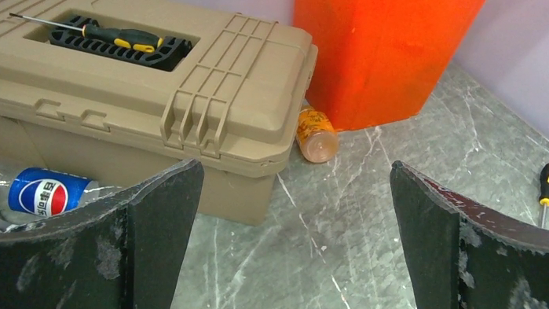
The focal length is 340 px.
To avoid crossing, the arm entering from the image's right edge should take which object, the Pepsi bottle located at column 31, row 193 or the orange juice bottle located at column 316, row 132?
The orange juice bottle

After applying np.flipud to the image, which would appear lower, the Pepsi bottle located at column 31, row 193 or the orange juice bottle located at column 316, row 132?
The orange juice bottle

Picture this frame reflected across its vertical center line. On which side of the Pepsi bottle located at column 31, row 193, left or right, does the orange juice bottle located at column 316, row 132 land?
Left

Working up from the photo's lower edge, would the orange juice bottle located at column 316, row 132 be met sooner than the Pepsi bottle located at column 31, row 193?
No

